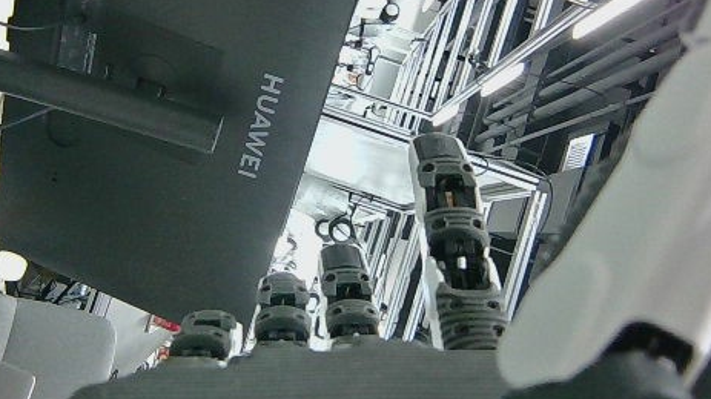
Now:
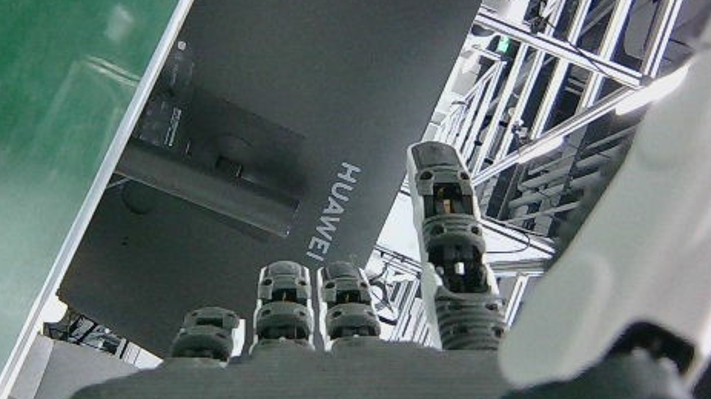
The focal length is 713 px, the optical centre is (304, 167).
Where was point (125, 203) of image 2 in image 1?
[49, 136]
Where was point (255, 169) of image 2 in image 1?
[177, 88]
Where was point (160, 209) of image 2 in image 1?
[86, 140]
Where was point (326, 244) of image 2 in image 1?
[257, 161]
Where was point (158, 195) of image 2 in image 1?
[83, 126]
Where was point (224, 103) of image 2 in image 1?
[139, 23]
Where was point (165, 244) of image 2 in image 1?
[95, 176]
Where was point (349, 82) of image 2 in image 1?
out of view
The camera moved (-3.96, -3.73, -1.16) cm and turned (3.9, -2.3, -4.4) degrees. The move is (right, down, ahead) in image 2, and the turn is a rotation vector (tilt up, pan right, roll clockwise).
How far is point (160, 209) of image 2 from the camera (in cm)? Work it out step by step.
Same point in image 1: (86, 140)
Lens distortion: small
Corrected for the turn = (86, 140) rotated by (-3.9, 2.3, 4.4) degrees = (118, 173)
Disparity in x = 118 - 160 = -42 px
Pixels from centre = 118 - 304 = -186 px
Depth = (focal length * move right - pixels from centre * move ahead) / disparity = (713 * (-3.96) - (-186) * (-1.16)) / (-42) = (-2823.48 - 215.76) / (-42) = -3039.24 / (-42) = 72.4 cm
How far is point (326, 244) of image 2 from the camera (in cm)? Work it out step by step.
Same point in image 1: (257, 161)
Lens distortion: small
Corrected for the turn = (257, 161) rotated by (-3.9, 2.3, 4.4) degrees = (284, 207)
Disparity in x = 284 - 326 = -42 px
Pixels from centre = 284 - 304 = -20 px
Depth = (focal length * move right - pixels from centre * move ahead) / disparity = (713 * (-3.96) - (-20) * (-1.16)) / (-42) = (-2823.48 - 23.2) / (-42) = -2846.68 / (-42) = 67.8 cm
